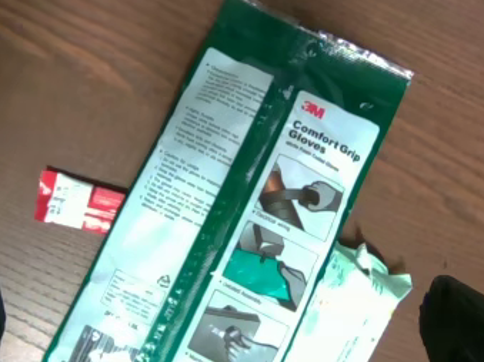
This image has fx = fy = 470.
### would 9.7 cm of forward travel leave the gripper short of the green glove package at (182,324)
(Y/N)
Y

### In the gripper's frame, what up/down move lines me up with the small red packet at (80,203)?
Shift 10.0 cm down.

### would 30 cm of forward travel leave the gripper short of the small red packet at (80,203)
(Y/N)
N

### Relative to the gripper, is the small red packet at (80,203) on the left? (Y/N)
Y

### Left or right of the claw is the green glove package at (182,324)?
The answer is left.

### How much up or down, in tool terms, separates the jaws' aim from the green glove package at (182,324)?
15.5 cm down relative to the gripper axis.

